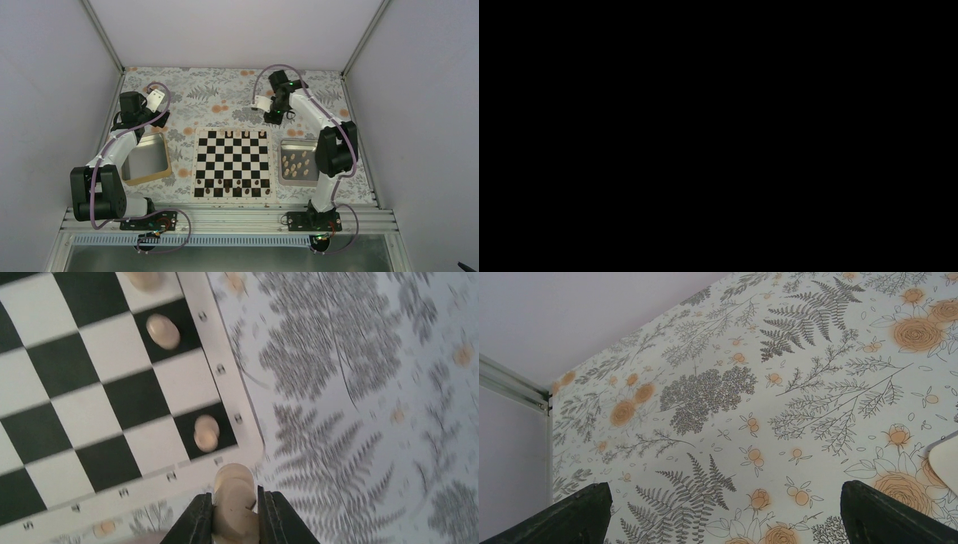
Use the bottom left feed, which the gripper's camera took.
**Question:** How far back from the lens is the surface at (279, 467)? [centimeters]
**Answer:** It's roughly 20.7 centimeters from the lens.

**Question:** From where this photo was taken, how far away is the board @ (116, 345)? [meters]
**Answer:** The board @ (116, 345) sits about 0.179 meters away.

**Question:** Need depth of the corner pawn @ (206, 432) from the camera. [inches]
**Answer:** It's about 7.2 inches away.

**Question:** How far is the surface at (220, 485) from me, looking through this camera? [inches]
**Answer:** It's about 4.1 inches away.

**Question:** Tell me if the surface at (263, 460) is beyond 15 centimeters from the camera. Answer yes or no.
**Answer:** yes

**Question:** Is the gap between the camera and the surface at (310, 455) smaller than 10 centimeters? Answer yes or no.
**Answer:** no

